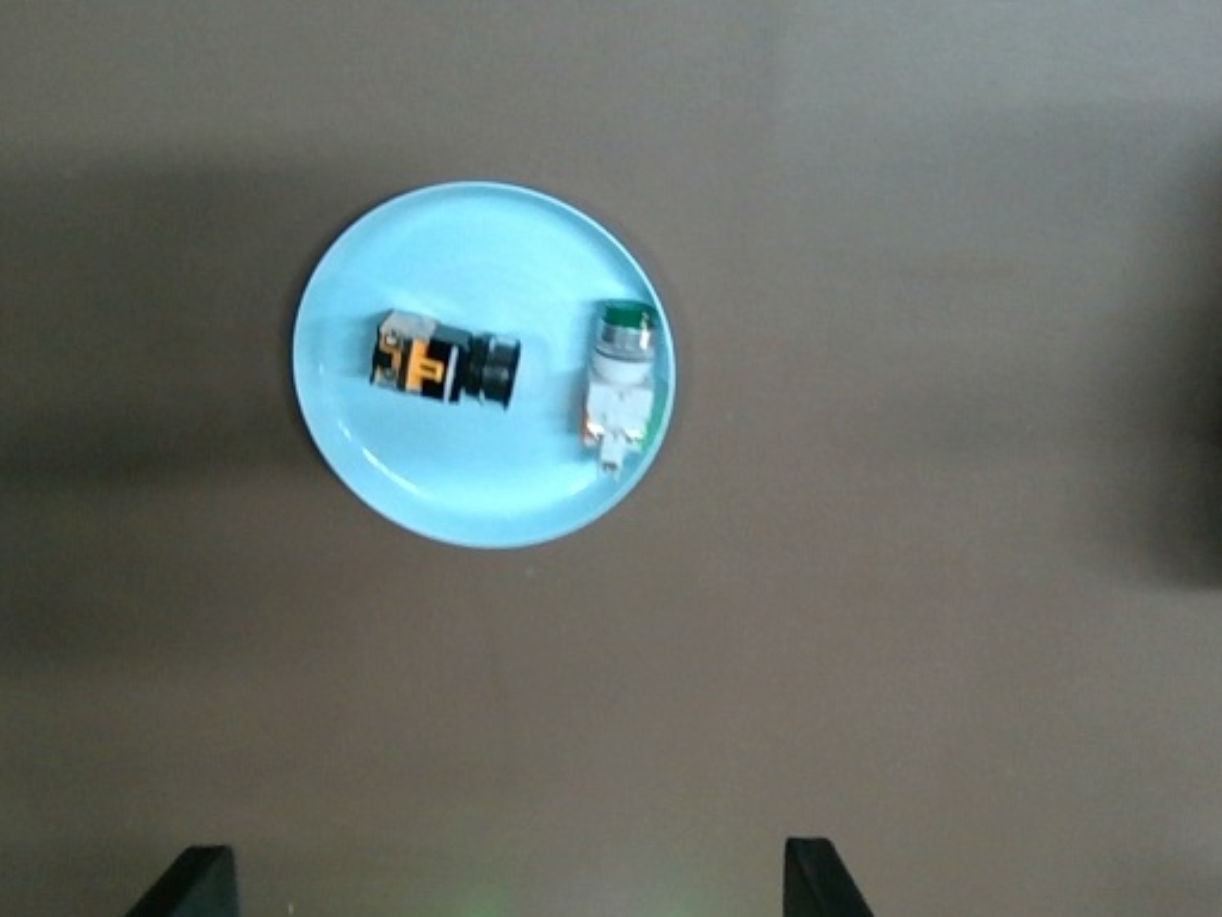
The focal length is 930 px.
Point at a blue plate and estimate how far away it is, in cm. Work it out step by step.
Position in the image: (480, 256)
Edge pixels: (294, 364), (674, 364)
Apparent span = 674 - 294 = 380 px
Actual span ≈ 18.6 cm
Distance from the camera = focal length · actual span / apparent span = 930 · 18.6 / 380 = 45.5 cm
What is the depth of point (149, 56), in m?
0.40
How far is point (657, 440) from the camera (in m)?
0.46
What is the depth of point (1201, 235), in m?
0.43
